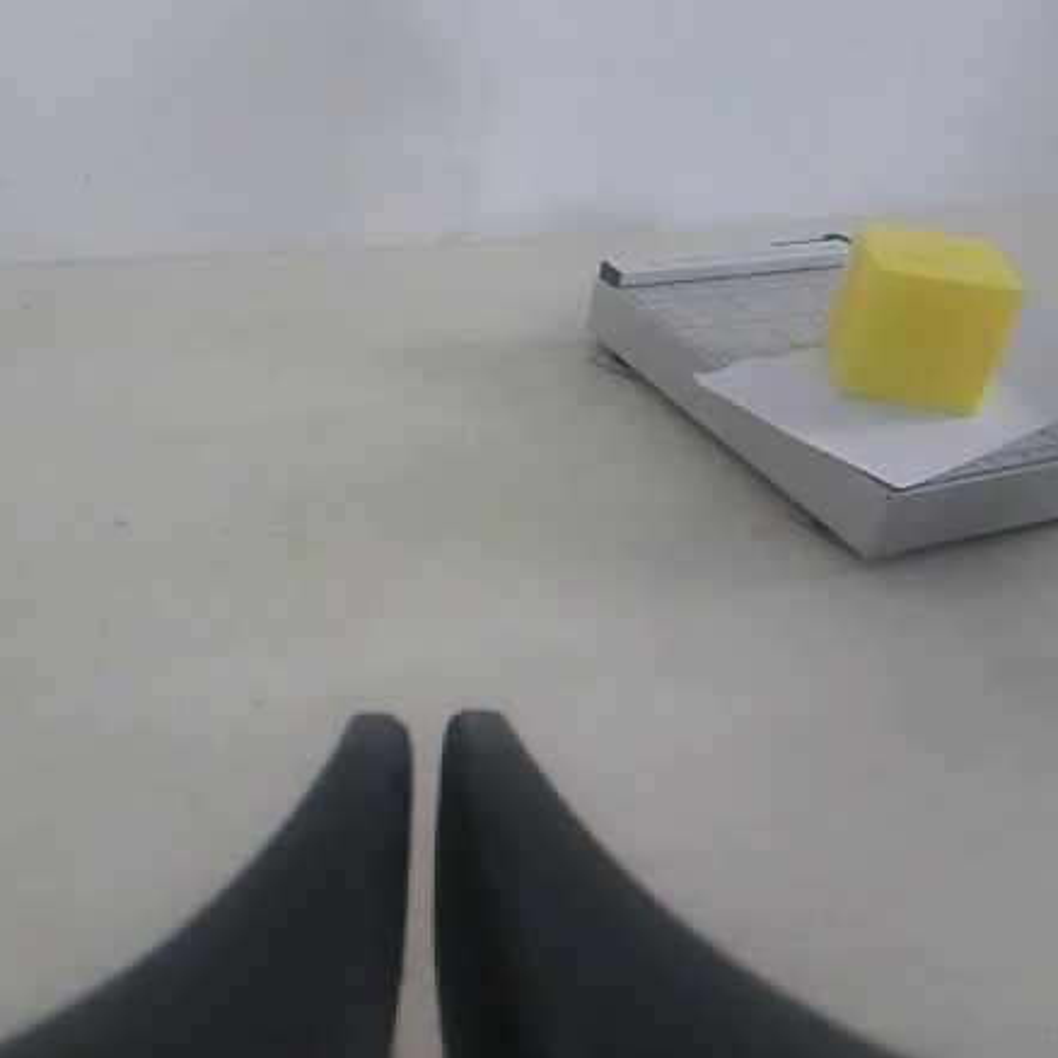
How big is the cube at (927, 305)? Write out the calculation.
Real size: about 8.1 cm
Endpoints: (896, 401), (951, 236)
Size in the image = sqrt((951 - 896)^2 + (401 - 236)^2) = 174 px
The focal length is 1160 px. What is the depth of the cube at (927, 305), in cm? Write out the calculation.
Distance from the camera = focal length * real size / size in the image = 1160 * 8.1 / 174 = 54.0 cm
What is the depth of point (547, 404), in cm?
57.0
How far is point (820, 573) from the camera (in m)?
0.474
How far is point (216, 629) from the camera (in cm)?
40.8
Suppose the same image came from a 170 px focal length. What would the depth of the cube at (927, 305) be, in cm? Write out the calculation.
Distance from the camera = focal length * real size / size in the image = 170 * 8.1 / 174 = 7.9 cm
